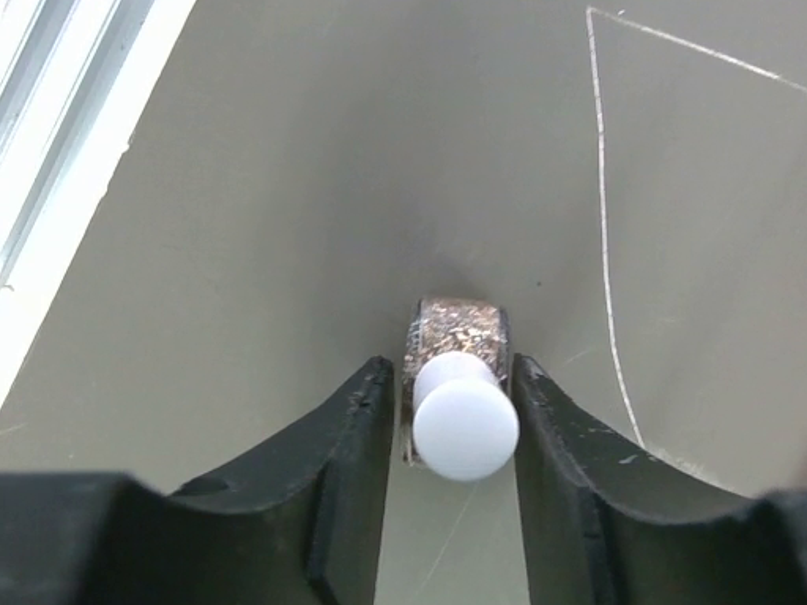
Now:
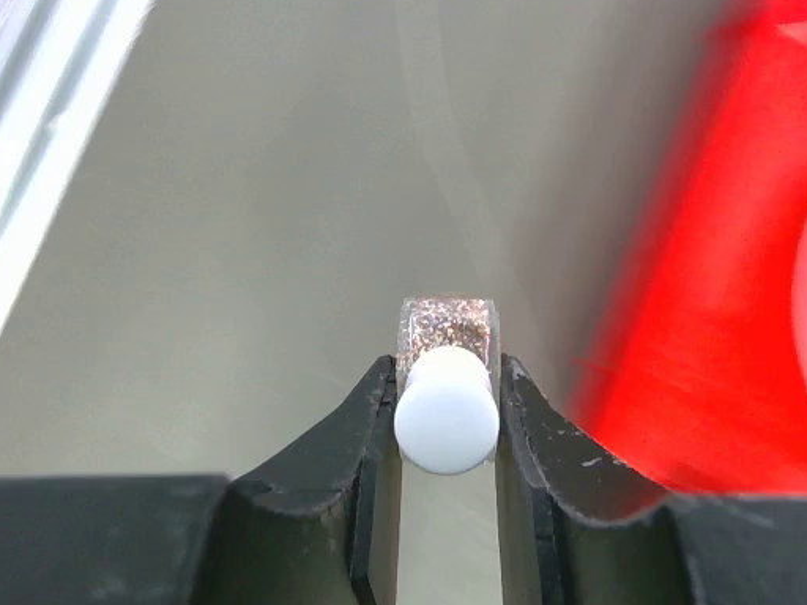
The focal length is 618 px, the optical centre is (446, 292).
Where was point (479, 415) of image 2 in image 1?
moved
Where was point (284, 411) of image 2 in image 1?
out of view
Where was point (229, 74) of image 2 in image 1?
[270, 253]
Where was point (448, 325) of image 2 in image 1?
moved
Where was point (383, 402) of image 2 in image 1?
on the gripper
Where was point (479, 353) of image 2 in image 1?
moved
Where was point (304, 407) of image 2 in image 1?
out of view
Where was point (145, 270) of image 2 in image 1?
hidden
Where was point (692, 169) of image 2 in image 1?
out of view
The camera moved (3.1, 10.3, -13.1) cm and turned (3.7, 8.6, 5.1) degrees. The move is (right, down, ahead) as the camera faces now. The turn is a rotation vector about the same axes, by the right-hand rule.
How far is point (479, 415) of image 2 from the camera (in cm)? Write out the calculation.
Match in image 1: it moved, so can't triangulate
Depth by eye: about 10.0 cm
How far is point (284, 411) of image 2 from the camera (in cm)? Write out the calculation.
Match in image 1: out of view, so can't triangulate
Depth by eye: about 27.4 cm
